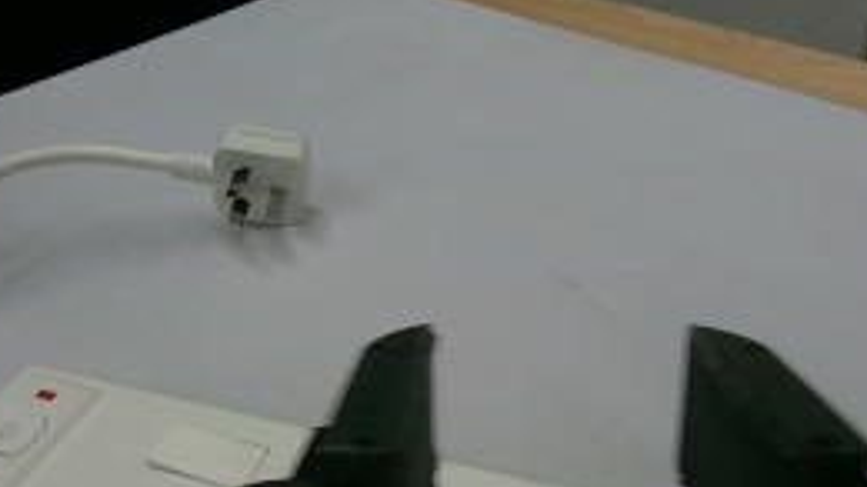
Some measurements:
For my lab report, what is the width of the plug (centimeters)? 4 centimeters
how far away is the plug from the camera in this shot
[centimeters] 28 centimeters
